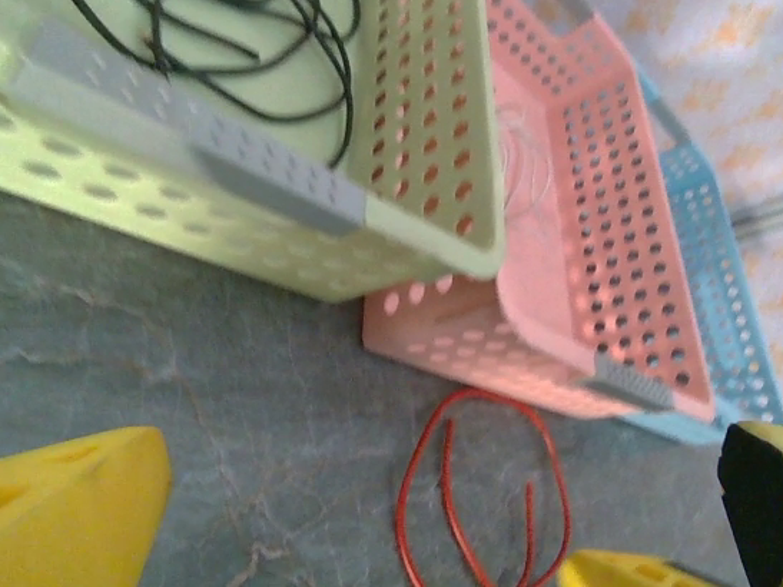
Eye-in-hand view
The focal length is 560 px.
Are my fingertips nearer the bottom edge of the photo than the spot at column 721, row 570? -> no
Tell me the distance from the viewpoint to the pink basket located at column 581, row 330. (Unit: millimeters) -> 391 millimetres
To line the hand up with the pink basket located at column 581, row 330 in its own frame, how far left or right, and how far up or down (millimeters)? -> 98 millimetres right; 152 millimetres down
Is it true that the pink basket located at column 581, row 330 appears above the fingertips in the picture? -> yes
